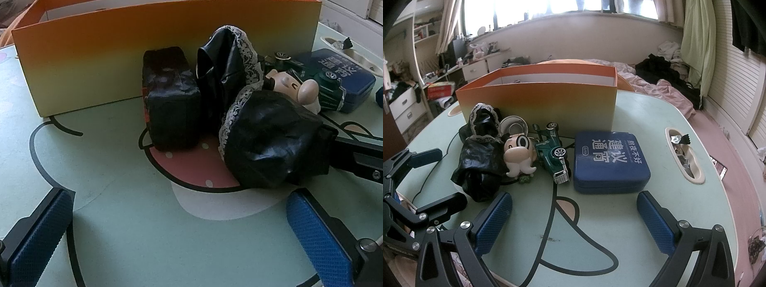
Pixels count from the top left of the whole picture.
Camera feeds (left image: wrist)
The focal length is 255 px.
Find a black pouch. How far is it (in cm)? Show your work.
Location: (171, 106)
Edges: (144, 102), (201, 95)
Apparent span = √((201 - 144)² + (102 - 95)²) = 57 px
Actual span ≈ 2.7 cm
Depth = focal length · actual span / apparent span = 255 · 2.7 / 57 = 12.1 cm
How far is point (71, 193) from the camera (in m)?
0.121
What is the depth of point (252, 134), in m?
0.110
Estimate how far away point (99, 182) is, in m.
0.127
